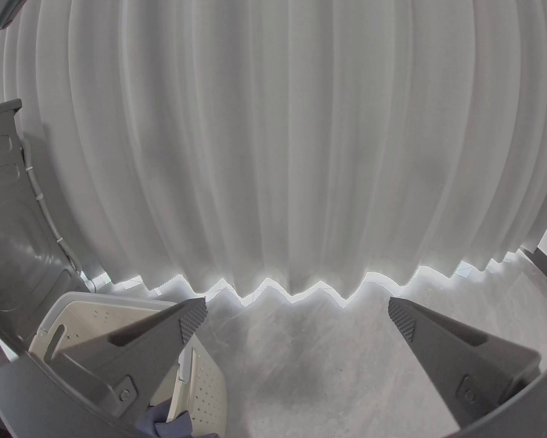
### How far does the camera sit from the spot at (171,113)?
43.4 cm

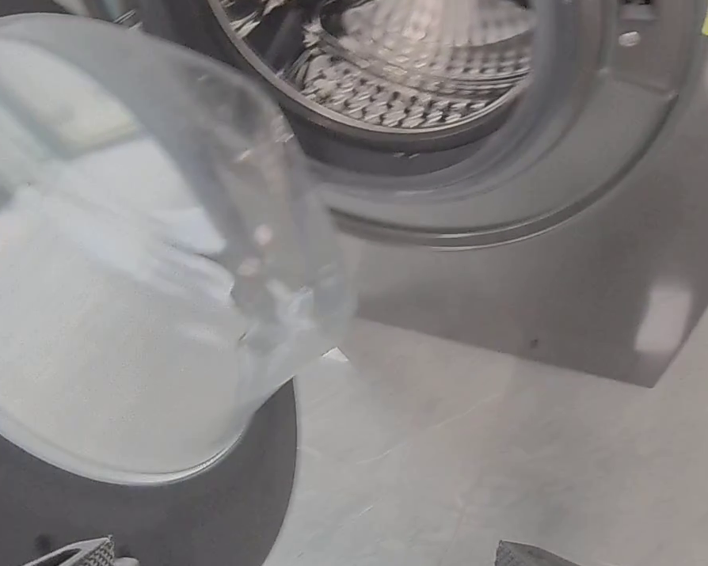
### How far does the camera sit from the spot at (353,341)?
69.3 cm

